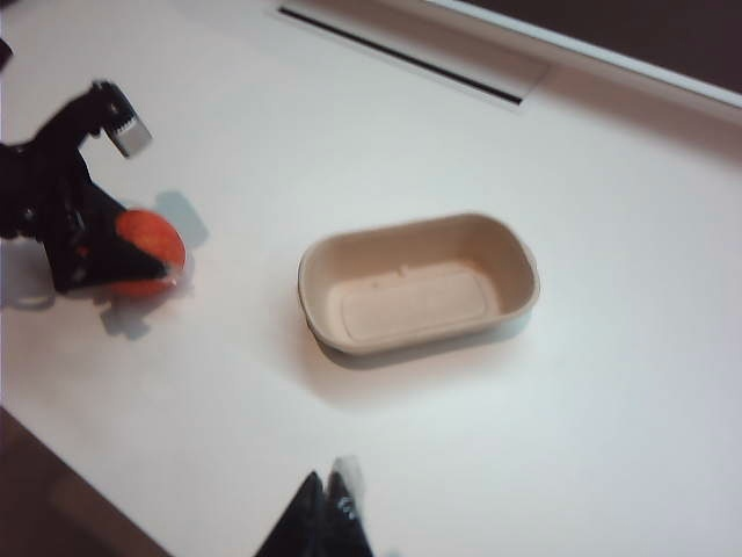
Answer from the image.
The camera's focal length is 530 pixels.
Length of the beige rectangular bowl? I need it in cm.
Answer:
19.0 cm.
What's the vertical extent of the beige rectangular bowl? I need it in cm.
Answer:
4.7 cm.
